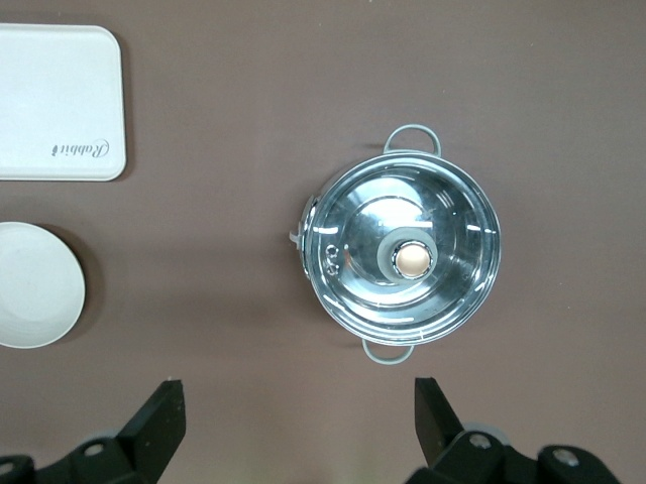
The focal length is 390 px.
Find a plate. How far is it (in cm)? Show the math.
Position in the image: (41, 274)
Edges: (42, 229), (42, 346)
Apparent size = 346 − 229 = 117 px
Actual size ≈ 18.2 cm
Distance = focal length × actual size / apparent size = 390 × 18.2 / 117 = 60.7 cm
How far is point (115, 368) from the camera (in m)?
0.632
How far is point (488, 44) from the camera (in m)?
0.573
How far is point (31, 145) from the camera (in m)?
0.582
